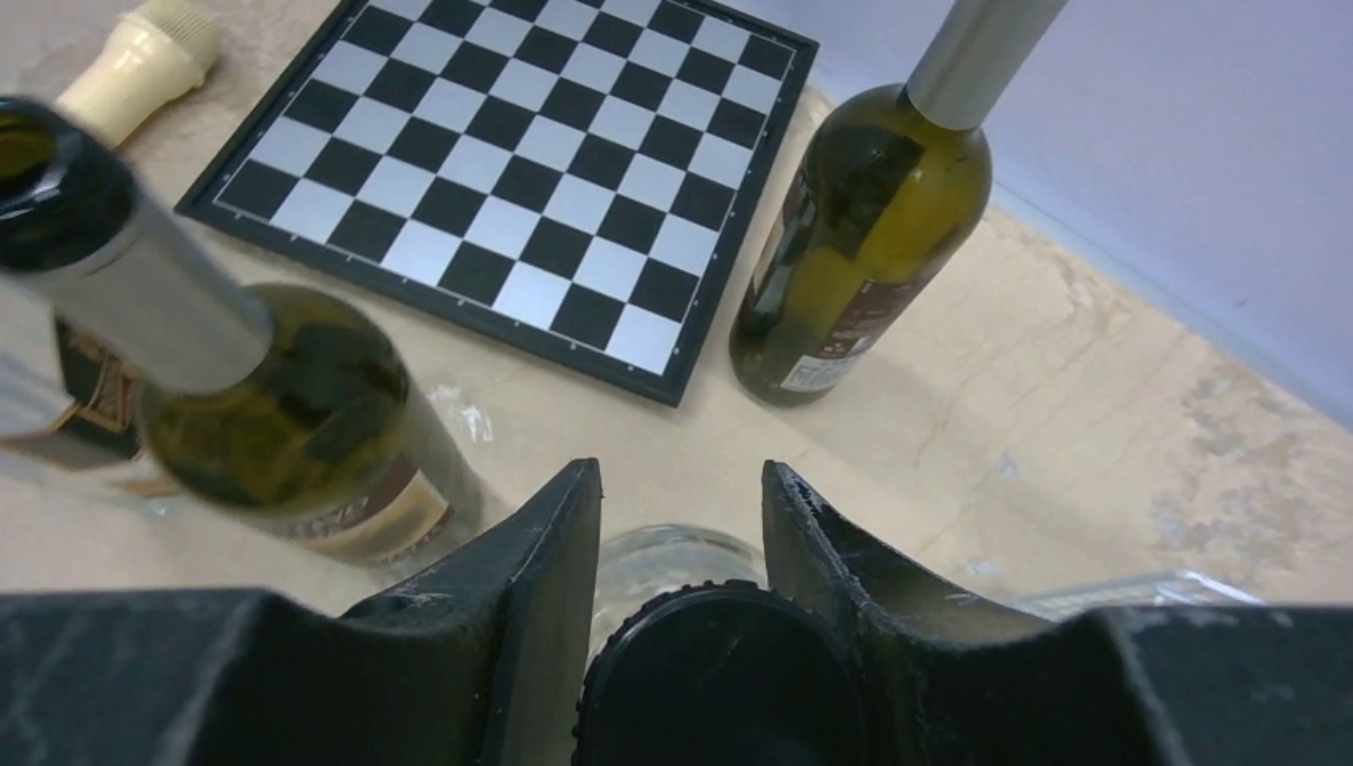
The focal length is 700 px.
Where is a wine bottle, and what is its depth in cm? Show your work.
Pixel: (886, 203)
Edges: (804, 153), (974, 226)
Span in the image = √((974 - 804)² + (226 - 153)²) = 185 px
Actual span ≈ 7.1 cm
Distance = focal length · actual span / span in the image = 700 · 7.1 / 185 = 26.9 cm
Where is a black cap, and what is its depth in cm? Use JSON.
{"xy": [720, 687], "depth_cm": 7.7}
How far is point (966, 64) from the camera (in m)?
0.21
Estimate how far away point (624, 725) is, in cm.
7.6
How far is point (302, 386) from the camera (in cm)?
18.6
